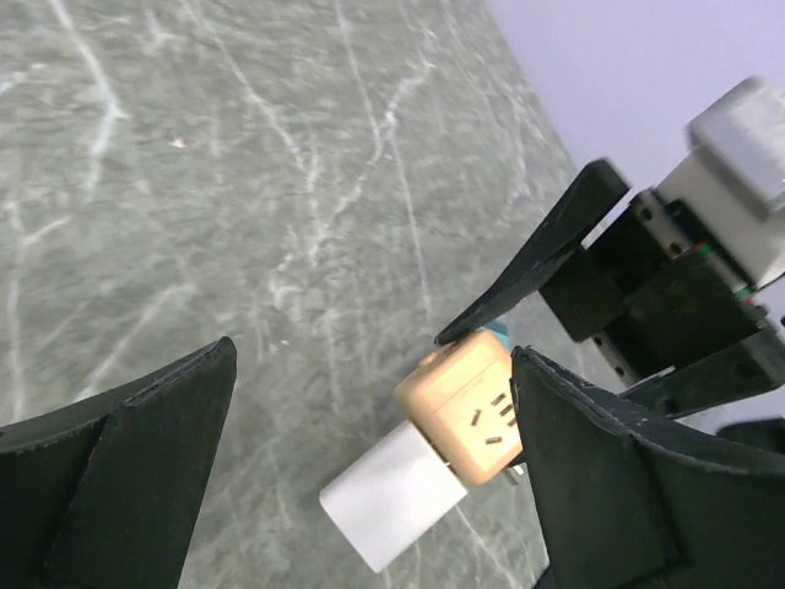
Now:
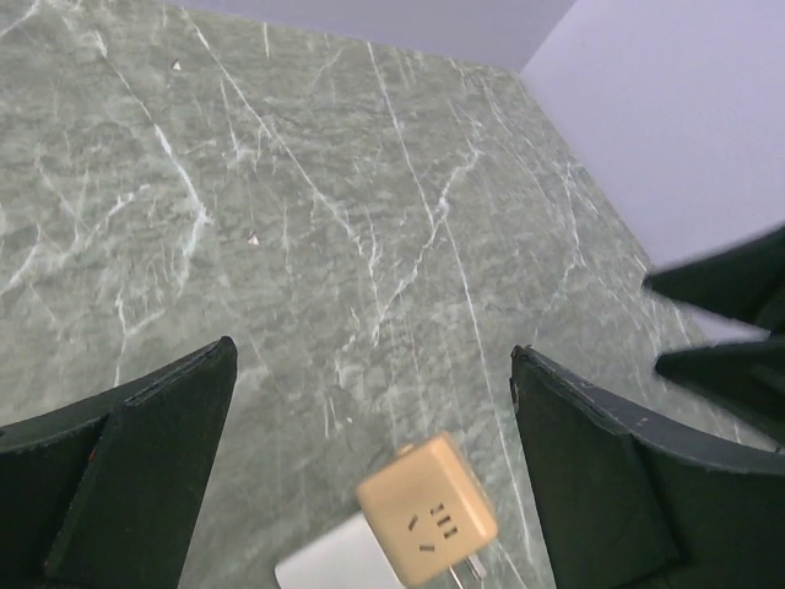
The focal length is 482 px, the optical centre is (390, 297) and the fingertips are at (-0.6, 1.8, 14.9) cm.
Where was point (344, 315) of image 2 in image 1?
[280, 233]
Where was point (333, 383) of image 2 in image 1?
[267, 304]
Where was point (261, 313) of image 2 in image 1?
[187, 226]
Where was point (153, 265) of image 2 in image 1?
[54, 163]
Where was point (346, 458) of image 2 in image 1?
[280, 381]
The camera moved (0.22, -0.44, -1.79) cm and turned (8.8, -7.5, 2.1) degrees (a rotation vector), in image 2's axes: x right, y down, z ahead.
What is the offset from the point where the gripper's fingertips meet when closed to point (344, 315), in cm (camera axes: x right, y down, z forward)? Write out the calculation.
In image 1: (280, 233)
Lens distortion: small
Without the rotation = (280, 233) rotated by (-8.8, 7.5, -2.1) degrees = (345, 311)
Shift in y = 311 - 315 = -4 px, too small to triangulate
Depth: about 38.8 cm
Right of the camera = (x - centre x) * depth / focal length = (344 - 390) * 38.8 / 482 = -3.7 cm
Down from the camera = (y - centre y) * depth / focal length = (315 - 297) * 38.8 / 482 = 1.4 cm
From the fingertips = (right, down, depth) - fingertips = (-3.7, 1.4, 38.8) - (-0.6, 1.8, 14.9) = (-3.1, -0.4, 23.9) cm
Between the fingers? no
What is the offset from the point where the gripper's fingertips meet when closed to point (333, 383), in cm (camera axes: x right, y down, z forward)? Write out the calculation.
In image 1: (267, 304)
Lens distortion: small
Without the rotation = (267, 304) rotated by (-8.8, 7.5, -2.1) degrees = (333, 381)
Shift in y = 381 - 383 = -2 px, too small to triangulate
Depth: about 35.1 cm
Right of the camera = (x - centre x) * depth / focal length = (333 - 390) * 35.1 / 482 = -4.2 cm
Down from the camera = (y - centre y) * depth / focal length = (383 - 297) * 35.1 / 482 = 6.3 cm
From the fingertips = (right, down, depth) - fingertips = (-4.2, 6.3, 35.1) - (-0.6, 1.8, 14.9) = (-3.6, 4.5, 20.2) cm
Between the fingers? no
